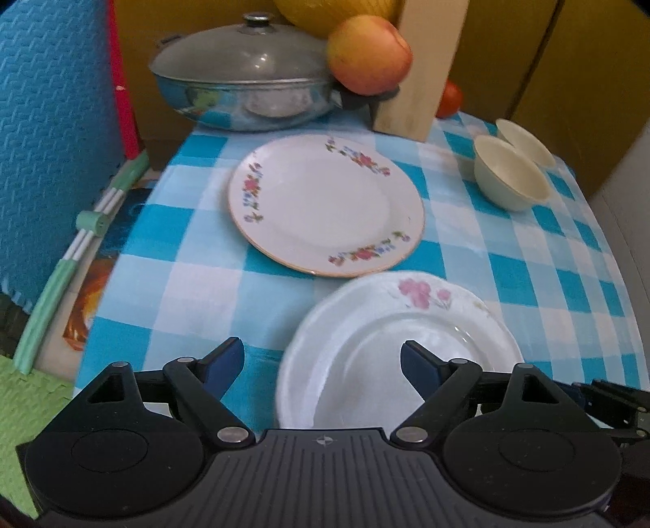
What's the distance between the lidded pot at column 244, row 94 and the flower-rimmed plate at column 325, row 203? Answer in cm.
13.0cm.

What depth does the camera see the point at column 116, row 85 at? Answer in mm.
477mm.

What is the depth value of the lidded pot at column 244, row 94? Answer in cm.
23.7cm.

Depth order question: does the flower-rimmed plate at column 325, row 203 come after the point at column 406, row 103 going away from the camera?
Nope.

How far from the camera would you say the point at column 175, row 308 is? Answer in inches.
7.7in.

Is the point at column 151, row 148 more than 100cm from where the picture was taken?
Nope.

